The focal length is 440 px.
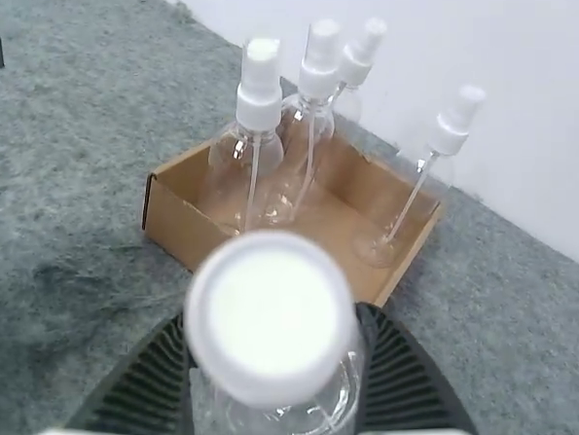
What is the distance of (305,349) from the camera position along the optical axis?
105 mm

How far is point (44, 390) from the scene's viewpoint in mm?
242

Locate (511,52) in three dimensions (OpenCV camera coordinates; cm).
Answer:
(23.0, -17.2, 45.5)

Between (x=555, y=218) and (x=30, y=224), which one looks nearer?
(x=30, y=224)

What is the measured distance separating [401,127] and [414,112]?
2.7 cm

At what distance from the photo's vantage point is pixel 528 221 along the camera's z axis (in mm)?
522

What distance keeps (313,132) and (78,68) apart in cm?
29.4

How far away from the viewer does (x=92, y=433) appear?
0.252ft

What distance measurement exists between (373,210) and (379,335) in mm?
296

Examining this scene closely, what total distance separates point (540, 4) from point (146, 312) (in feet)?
1.48

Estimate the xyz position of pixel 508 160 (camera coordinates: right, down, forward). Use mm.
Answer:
(253, -66, 506)

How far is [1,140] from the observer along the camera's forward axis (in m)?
0.36

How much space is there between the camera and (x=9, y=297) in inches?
10.77

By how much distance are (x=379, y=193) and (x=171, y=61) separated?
0.31 meters

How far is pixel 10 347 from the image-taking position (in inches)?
9.90

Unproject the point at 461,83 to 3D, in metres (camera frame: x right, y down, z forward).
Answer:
(0.194, -0.152, 0.495)

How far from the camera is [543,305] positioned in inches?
16.92

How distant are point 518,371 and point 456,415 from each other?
34.1cm

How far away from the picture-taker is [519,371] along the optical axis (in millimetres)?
369

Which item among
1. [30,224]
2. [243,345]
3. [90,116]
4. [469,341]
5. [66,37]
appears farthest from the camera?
[66,37]

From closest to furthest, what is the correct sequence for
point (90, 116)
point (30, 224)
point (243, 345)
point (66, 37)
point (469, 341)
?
point (243, 345) < point (30, 224) < point (469, 341) < point (90, 116) < point (66, 37)

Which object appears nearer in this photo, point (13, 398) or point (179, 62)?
point (13, 398)

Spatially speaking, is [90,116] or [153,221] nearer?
[153,221]
